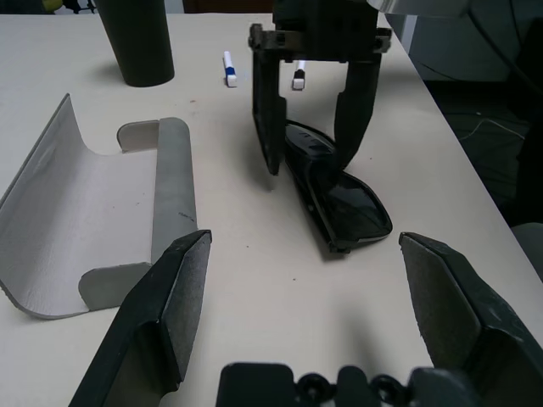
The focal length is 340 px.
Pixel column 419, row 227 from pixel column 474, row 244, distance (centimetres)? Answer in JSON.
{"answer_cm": 3.0}
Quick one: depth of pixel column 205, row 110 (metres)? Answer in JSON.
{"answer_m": 0.331}
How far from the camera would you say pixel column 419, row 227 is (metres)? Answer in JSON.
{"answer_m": 0.198}
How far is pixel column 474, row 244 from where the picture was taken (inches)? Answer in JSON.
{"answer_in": 7.3}
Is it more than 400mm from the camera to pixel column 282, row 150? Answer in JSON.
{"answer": false}
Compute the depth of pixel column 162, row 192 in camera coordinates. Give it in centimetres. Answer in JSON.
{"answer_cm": 19.0}
